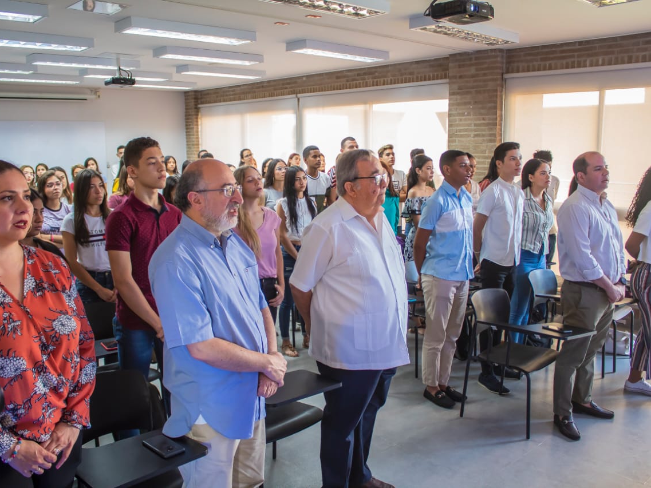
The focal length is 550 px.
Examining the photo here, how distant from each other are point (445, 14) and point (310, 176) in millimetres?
2126

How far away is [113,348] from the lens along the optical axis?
114 inches

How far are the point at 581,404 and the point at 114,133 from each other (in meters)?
12.2

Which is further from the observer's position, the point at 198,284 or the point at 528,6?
the point at 528,6

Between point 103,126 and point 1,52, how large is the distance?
205 inches

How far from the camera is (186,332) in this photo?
1.71m

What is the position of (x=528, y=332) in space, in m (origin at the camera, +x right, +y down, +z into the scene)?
(1.16, 0.50, 3.20)

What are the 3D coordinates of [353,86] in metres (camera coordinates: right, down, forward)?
(0.49, -2.75, 9.71)

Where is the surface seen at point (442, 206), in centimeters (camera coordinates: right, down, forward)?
(75, -24, 360)

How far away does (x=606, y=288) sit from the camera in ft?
10.8

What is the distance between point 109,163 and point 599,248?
12.0 m

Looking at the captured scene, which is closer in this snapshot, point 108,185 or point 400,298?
point 400,298

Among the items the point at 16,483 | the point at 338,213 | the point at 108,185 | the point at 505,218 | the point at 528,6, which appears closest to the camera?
the point at 16,483

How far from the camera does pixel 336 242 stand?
2346 mm

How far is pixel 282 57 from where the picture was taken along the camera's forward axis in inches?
331

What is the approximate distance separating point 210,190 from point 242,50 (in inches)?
256

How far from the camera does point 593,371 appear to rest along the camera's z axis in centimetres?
360

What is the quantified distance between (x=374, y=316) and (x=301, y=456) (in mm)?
1196

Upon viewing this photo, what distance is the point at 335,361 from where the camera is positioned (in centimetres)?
236

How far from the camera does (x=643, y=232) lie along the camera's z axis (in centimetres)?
376

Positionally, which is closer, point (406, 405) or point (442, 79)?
point (406, 405)

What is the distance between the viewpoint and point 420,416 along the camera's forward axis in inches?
142

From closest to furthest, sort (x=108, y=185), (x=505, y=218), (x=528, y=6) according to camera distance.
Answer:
(x=505, y=218) < (x=528, y=6) < (x=108, y=185)
